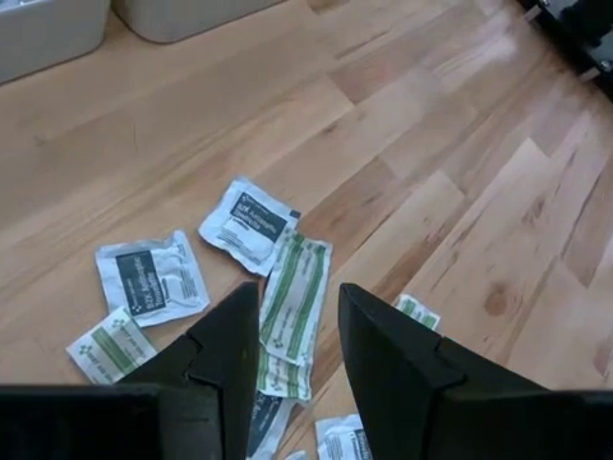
Looking down the gripper's axis, the fingertips are behind the long striped strip at (304, 312) by 0.134 m.
The lateral correction needed for the long striped strip at (304, 312) is to the right.
From the wrist cam's viewpoint, getting the tool on the long striped strip at (304, 312) means going down.
